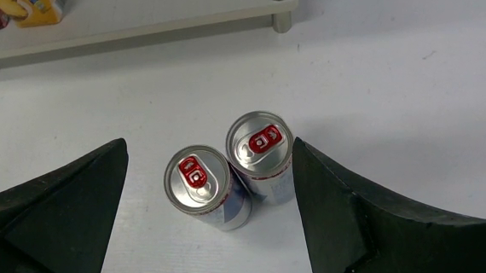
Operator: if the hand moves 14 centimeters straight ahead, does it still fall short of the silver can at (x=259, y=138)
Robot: No.
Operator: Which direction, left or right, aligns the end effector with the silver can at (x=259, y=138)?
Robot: Right.
